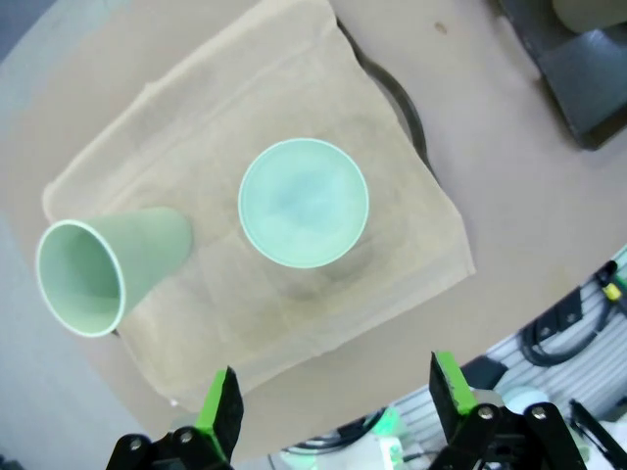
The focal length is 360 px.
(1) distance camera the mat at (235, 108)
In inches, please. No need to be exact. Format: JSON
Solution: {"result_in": 13}
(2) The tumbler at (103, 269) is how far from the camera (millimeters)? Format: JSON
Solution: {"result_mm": 297}
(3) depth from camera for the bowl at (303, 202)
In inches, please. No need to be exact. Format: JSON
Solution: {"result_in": 13}
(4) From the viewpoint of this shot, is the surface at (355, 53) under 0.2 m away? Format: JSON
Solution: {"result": false}
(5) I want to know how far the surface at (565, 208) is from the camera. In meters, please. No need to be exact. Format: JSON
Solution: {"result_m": 0.35}
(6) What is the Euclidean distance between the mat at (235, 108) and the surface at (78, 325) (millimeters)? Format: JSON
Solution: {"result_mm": 249}
